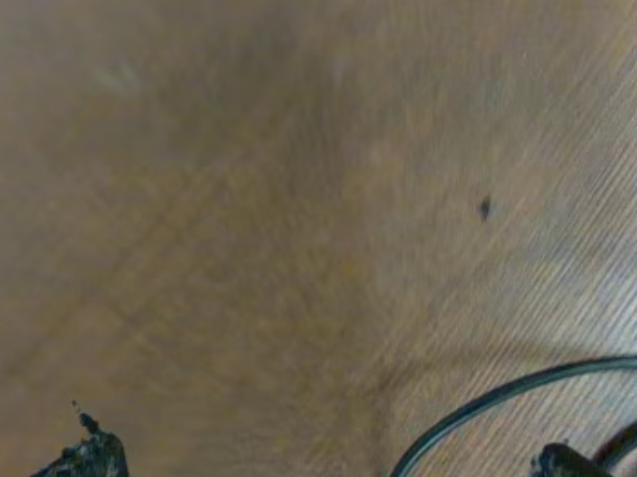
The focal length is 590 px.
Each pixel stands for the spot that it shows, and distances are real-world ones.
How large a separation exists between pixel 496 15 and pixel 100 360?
0.511 ft

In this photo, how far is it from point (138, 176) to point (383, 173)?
0.07m

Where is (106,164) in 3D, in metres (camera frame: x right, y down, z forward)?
(-0.062, -0.021, 0.175)

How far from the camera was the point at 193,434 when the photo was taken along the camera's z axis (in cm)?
16.2

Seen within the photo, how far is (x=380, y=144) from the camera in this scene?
176mm

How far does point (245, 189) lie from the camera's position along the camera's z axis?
0.17 meters

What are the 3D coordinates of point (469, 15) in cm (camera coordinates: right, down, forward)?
(4.7, -6.9, 18.2)

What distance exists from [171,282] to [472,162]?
0.10 meters

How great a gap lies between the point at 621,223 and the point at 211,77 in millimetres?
130

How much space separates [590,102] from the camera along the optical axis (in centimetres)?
17.8

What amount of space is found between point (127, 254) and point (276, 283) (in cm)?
4.3

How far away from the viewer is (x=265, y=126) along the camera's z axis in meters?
0.18

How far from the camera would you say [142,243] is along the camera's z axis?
171mm

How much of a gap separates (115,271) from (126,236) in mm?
10

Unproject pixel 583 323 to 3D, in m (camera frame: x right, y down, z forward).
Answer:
(0.077, 0.025, 0.167)

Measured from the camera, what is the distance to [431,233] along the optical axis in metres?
0.17

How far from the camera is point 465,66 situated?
0.589 ft

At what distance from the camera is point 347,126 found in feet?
0.58
